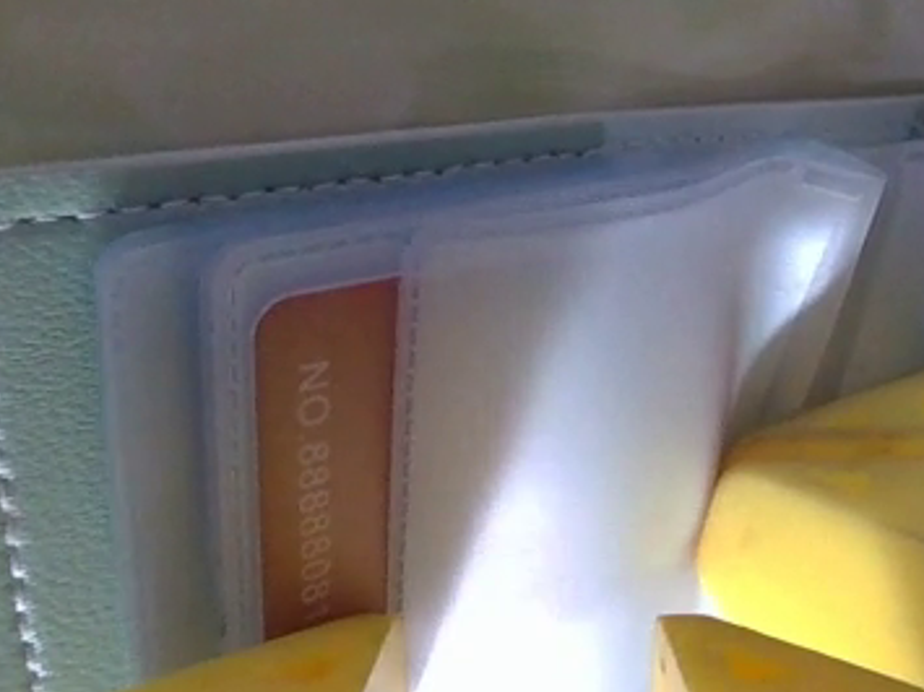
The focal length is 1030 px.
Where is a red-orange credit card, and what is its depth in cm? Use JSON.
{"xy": [321, 342], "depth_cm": 7.8}
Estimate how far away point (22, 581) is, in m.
0.081
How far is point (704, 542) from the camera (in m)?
0.113
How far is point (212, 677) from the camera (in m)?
0.077
